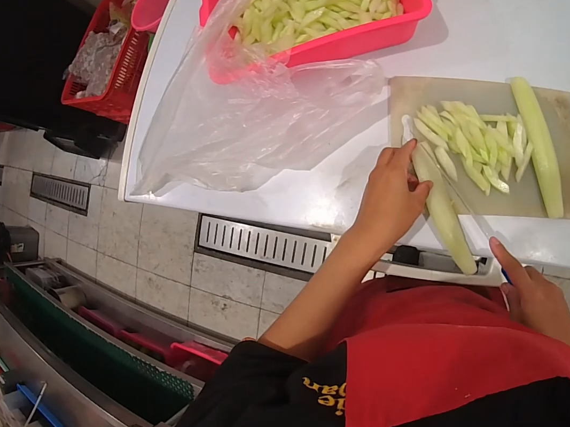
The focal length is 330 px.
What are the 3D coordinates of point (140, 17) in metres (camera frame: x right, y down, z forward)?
(-0.522, -0.647, 0.890)

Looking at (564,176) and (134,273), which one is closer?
(564,176)

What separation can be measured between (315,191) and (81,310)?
5.749 feet

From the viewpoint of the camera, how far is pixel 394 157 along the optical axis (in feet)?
1.198

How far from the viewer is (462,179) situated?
0.380 m

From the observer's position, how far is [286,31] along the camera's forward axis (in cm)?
41.2

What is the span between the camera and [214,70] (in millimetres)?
394

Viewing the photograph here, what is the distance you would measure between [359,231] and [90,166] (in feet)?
7.250

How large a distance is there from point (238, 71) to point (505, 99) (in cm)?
35.9

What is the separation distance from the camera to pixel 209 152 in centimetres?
44.6

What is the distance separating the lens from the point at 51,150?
2.340 meters

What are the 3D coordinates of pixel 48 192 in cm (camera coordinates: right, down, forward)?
(-197.3, -20.1, 218.9)

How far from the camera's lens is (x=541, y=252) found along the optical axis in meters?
0.346

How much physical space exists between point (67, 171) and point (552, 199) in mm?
2682

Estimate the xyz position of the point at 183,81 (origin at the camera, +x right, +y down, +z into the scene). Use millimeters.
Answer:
(-142, -175, 403)

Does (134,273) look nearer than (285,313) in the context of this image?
No

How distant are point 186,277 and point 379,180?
148.3 centimetres

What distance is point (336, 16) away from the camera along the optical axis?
40.1 cm

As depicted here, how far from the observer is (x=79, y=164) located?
2034 mm

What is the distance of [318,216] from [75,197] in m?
2.266

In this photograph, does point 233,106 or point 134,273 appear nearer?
point 233,106
